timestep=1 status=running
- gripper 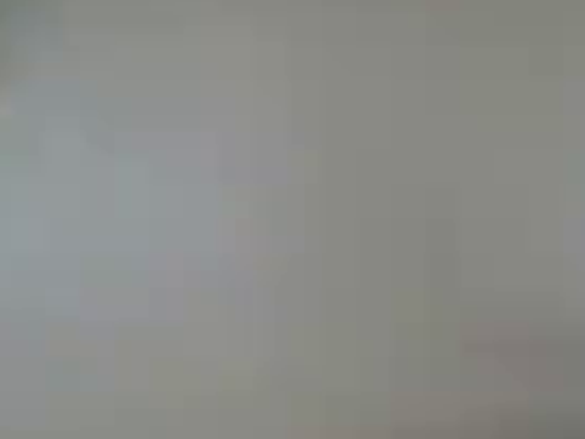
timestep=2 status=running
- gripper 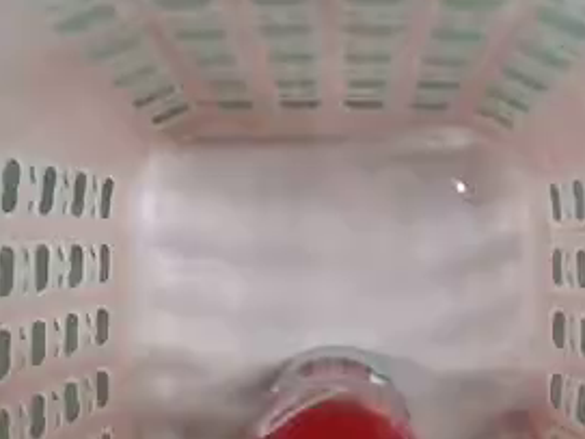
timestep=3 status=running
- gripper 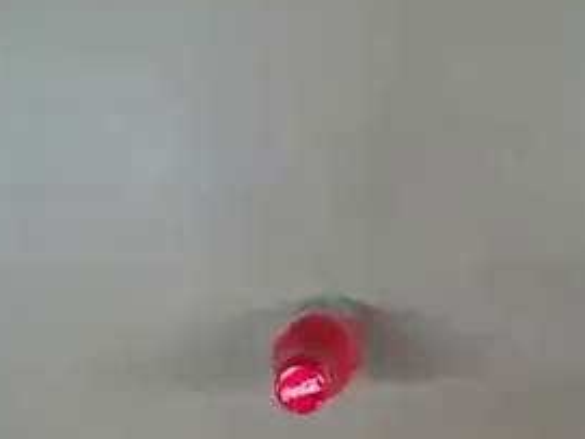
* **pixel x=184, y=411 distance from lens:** 61 centimeters
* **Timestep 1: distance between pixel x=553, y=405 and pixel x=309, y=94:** 30 centimeters
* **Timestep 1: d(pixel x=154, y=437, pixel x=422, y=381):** 21 centimeters
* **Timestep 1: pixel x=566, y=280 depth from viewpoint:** 62 centimeters
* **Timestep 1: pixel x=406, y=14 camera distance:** 63 centimeters
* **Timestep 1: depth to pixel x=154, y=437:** 62 centimeters
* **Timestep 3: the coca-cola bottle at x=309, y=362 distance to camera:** 44 centimeters
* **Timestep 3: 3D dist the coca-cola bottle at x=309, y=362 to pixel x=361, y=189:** 19 centimeters
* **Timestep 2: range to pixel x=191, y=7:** 20 centimeters
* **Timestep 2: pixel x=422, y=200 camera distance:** 30 centimeters
